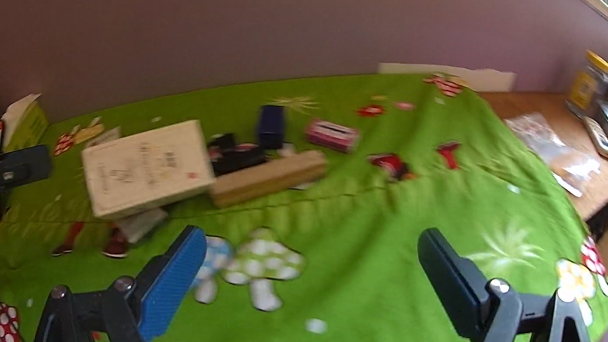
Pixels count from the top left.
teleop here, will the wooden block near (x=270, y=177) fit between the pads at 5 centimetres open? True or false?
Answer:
True.
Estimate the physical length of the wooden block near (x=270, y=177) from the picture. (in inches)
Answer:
around 4 inches
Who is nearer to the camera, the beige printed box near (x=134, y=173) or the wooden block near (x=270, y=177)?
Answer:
The beige printed box sits closer.
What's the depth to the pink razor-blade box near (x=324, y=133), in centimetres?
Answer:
27 centimetres.
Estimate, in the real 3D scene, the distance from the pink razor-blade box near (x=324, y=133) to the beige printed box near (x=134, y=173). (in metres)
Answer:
Roughly 0.18 metres.
